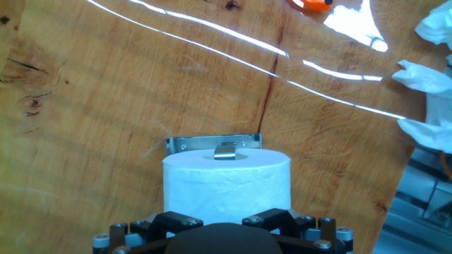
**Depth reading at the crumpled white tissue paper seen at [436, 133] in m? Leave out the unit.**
0.329

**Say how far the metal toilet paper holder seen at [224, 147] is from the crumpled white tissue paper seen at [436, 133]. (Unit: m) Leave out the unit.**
0.219

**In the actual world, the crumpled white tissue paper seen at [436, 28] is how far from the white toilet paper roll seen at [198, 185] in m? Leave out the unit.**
0.296

